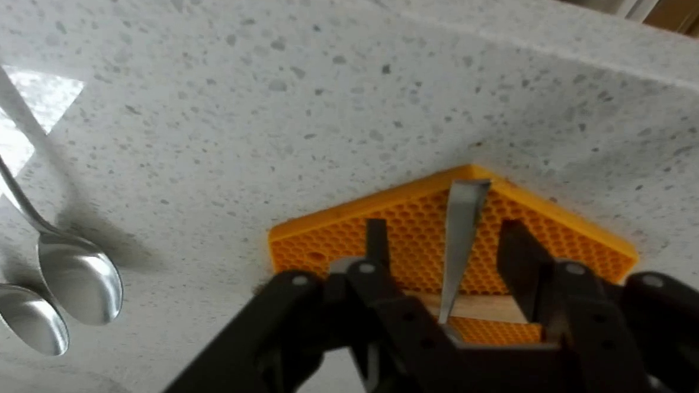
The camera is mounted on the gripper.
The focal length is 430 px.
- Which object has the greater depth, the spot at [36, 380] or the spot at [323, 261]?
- the spot at [36, 380]
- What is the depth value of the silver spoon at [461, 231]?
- 6.9 in
